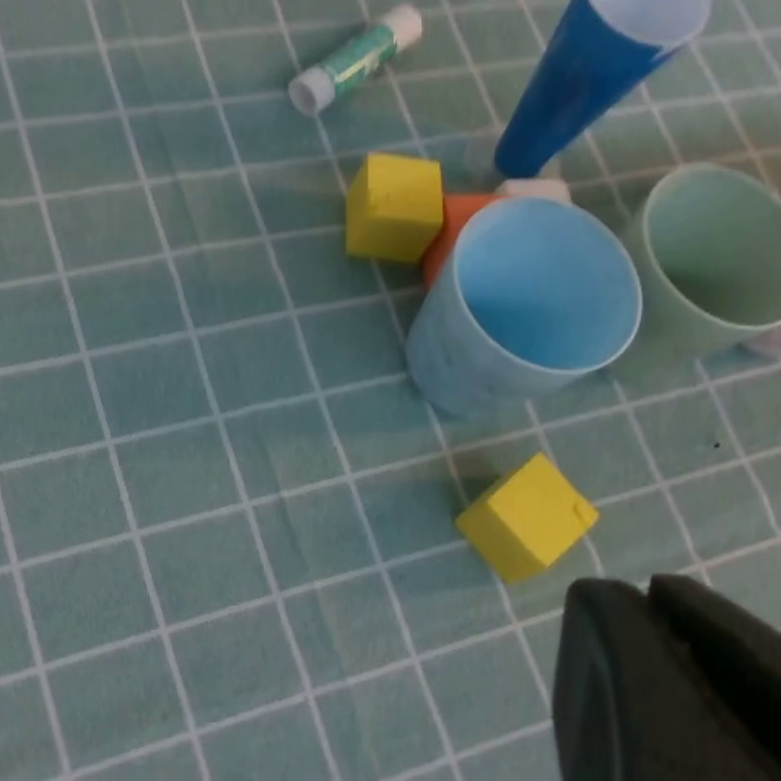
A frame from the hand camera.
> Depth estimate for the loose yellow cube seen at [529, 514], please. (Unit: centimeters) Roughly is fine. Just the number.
39
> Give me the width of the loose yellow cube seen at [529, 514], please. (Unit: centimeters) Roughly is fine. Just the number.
5
